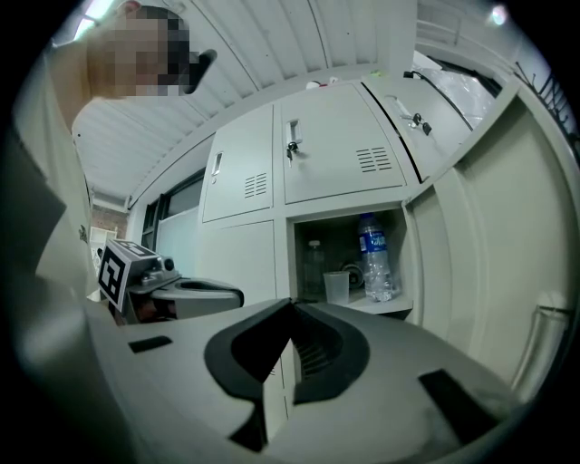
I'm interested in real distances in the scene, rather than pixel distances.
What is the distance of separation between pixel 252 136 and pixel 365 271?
0.525 meters

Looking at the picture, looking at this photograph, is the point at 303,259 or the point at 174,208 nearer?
the point at 303,259

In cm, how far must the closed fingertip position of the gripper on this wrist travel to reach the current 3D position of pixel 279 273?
17.6

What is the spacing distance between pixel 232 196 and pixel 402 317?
55.1 cm

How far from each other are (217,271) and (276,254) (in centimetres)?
18.8

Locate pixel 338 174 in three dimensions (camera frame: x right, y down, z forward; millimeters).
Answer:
(101, -119, 271)

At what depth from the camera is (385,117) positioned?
24.9 cm

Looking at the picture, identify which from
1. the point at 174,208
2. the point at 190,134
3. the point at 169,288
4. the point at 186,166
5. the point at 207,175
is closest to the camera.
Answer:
the point at 169,288

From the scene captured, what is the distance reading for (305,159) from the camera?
305 millimetres

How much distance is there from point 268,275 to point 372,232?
26.1 cm

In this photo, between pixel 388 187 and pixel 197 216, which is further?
pixel 197 216

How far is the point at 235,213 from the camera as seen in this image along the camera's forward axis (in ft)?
1.145

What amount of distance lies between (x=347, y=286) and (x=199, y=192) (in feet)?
7.135

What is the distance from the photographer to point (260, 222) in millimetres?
316

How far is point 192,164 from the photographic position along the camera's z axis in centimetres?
160.3

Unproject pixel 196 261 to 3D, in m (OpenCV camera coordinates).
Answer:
(-0.298, 0.099, 0.373)

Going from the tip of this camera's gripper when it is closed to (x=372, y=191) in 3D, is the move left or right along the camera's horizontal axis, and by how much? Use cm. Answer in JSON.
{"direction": "right", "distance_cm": 16.6}

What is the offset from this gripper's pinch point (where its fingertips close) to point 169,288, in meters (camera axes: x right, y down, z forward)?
(-0.144, 0.020, 0.021)

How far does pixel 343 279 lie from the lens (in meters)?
0.302

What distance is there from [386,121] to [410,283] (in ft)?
1.274

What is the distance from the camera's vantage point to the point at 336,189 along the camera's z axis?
0.268 meters

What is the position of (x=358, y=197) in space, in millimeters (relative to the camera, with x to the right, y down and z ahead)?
(133, -65, 250)

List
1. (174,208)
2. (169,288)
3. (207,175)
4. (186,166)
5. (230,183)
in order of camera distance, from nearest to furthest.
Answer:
(169,288) → (230,183) → (207,175) → (186,166) → (174,208)

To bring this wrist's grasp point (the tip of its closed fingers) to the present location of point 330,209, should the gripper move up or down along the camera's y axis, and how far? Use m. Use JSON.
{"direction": "up", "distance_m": 0.093}

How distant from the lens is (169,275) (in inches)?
5.97

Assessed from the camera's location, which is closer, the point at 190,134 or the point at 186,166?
the point at 190,134

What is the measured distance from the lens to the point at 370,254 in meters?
0.297
